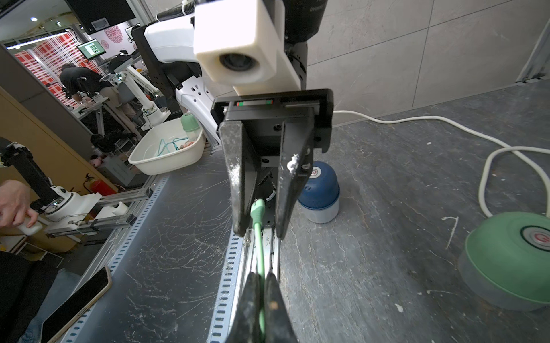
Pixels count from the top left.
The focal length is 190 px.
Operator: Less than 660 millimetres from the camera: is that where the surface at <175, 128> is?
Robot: no
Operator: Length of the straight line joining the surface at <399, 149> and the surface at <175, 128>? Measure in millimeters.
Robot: 906 millimetres
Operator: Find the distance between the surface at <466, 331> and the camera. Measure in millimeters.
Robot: 259 millimetres
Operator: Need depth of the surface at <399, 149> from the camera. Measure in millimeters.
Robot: 495 millimetres
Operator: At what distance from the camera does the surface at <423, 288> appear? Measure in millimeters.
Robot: 301 millimetres
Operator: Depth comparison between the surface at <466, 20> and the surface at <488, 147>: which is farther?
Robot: the surface at <466, 20>
